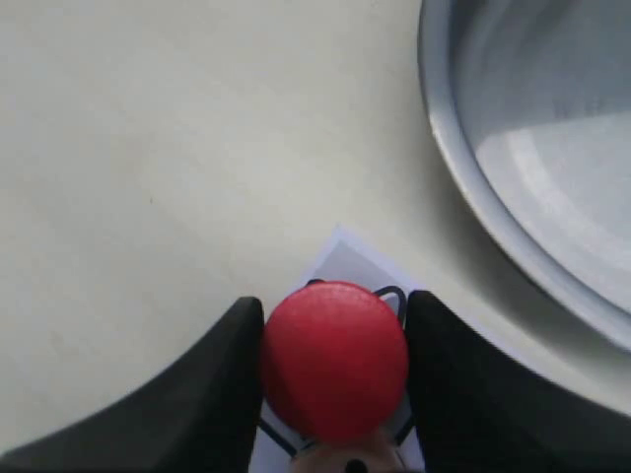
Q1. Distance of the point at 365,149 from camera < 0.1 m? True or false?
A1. False.

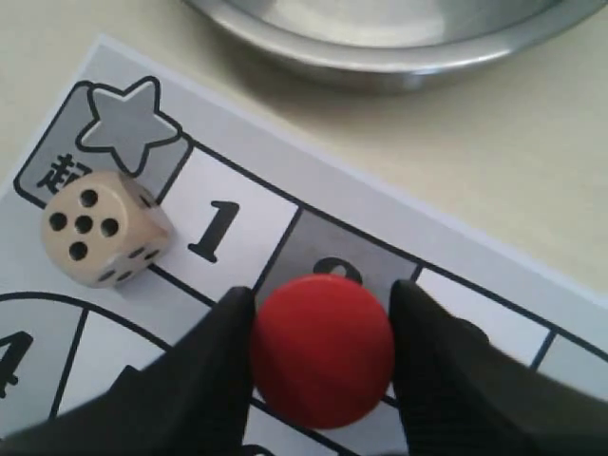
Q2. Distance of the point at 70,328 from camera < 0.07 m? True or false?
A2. False.

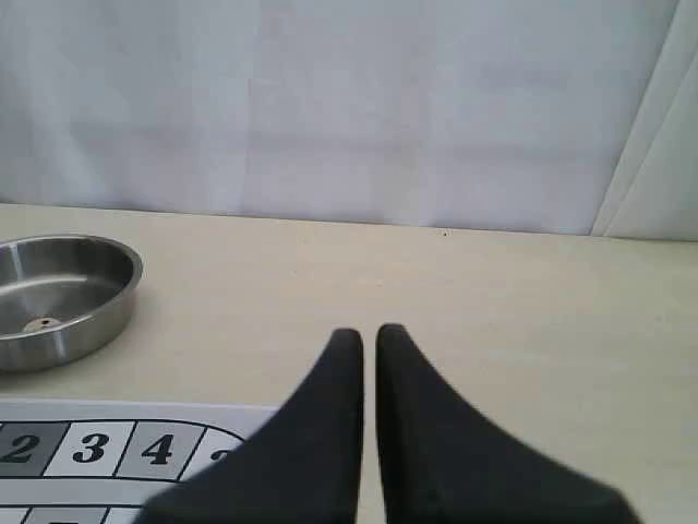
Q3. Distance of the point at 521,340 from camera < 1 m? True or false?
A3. True.

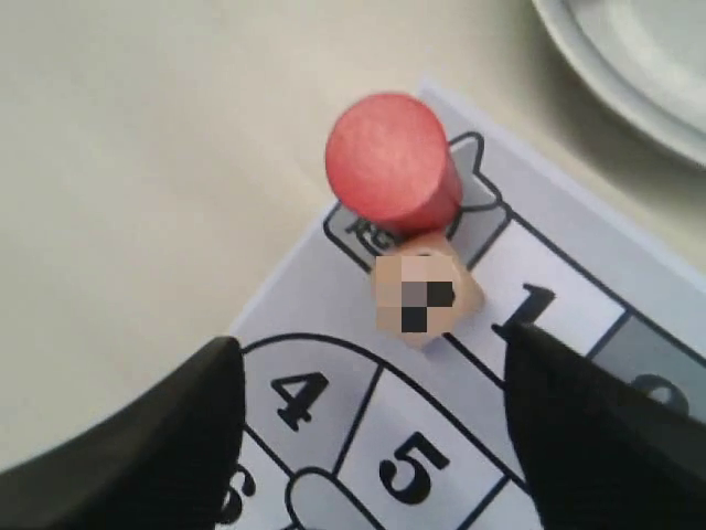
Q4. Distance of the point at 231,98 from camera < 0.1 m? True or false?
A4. False.

